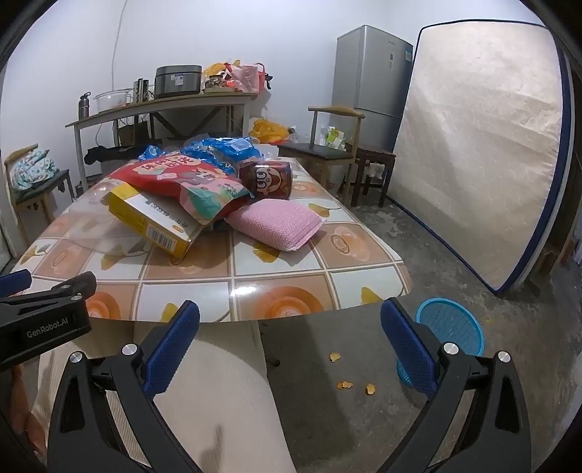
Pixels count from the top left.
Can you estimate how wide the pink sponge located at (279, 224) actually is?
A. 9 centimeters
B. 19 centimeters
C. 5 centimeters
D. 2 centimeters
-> A
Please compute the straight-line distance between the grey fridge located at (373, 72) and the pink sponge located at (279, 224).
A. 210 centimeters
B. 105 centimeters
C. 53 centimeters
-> A
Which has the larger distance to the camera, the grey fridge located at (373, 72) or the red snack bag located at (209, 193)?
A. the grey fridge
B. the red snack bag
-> A
